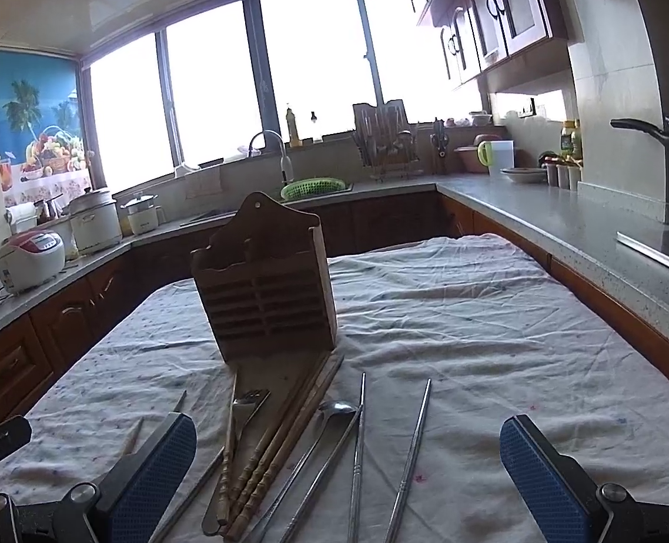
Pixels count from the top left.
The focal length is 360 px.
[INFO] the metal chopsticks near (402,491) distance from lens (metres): 0.20
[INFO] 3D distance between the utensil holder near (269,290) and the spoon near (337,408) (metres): 0.15
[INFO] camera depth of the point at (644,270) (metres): 0.32
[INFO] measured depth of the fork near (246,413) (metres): 0.31
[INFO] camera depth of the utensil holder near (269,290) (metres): 0.39
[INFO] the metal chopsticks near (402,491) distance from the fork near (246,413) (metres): 0.17
